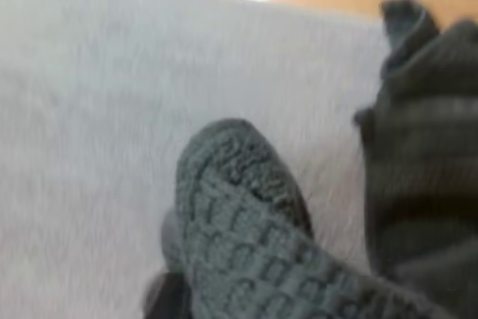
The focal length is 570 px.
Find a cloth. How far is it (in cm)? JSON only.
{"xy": [418, 131], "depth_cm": 42.5}
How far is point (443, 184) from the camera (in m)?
0.40
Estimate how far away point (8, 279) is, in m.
0.48
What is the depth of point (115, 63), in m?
0.56
